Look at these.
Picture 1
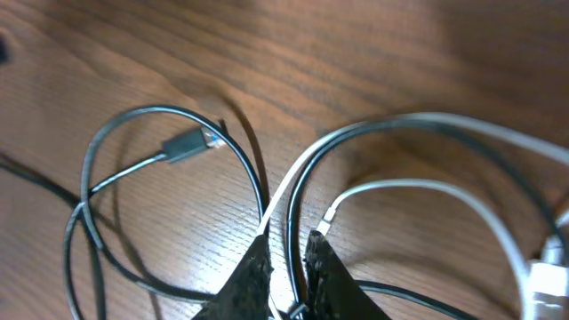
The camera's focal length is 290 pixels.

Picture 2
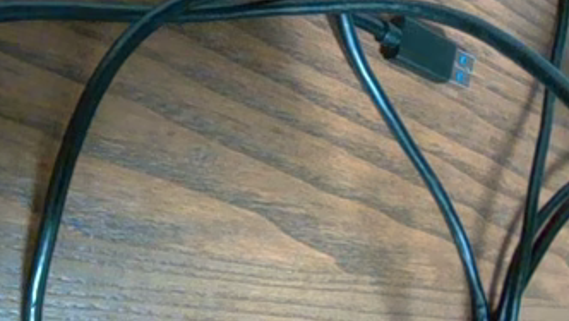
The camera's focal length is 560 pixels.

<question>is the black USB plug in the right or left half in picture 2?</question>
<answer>right</answer>
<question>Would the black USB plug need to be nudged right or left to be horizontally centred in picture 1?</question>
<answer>right</answer>
